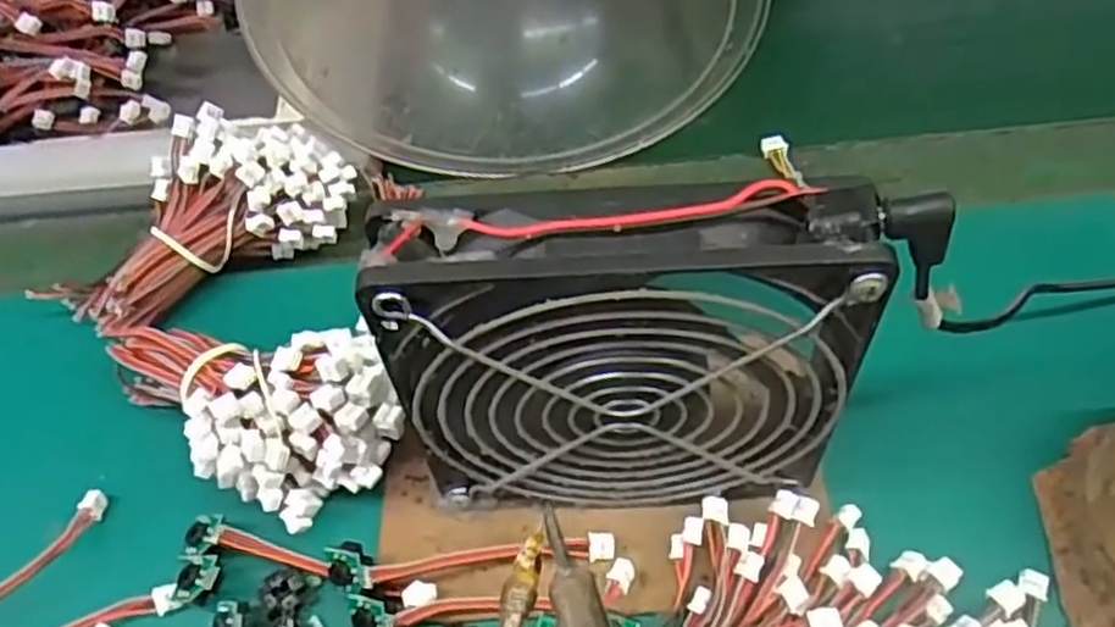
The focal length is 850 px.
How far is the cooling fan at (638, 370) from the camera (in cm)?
23.3
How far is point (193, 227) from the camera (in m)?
0.310
